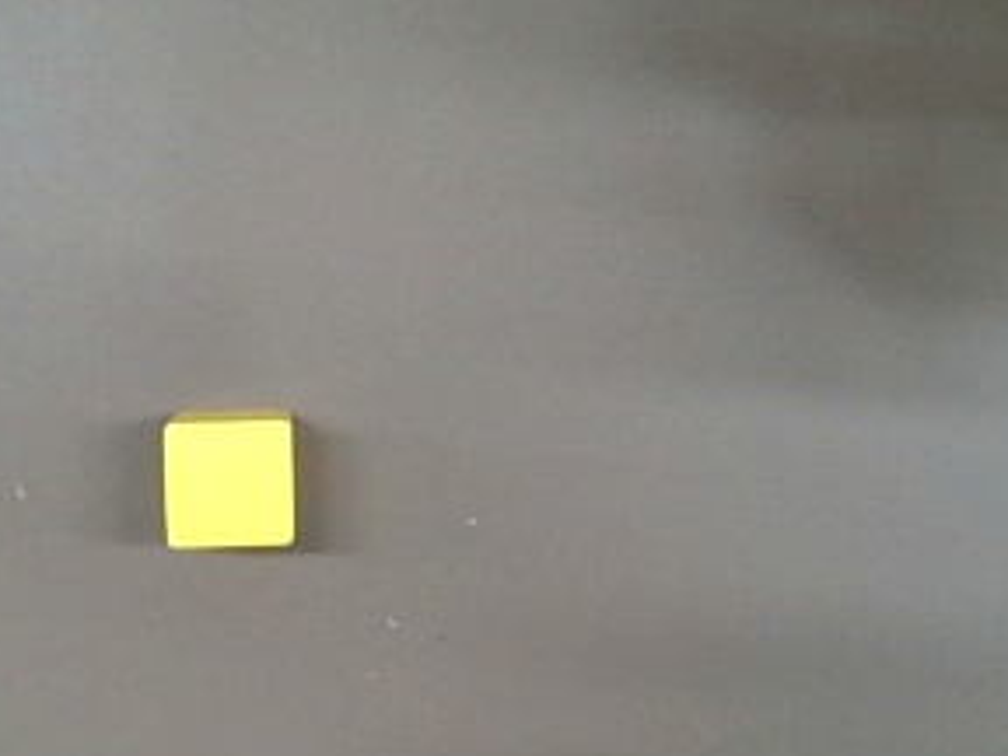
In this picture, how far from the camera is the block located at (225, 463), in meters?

That's 0.52 meters.

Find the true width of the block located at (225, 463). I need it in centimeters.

Probably around 5 centimeters.

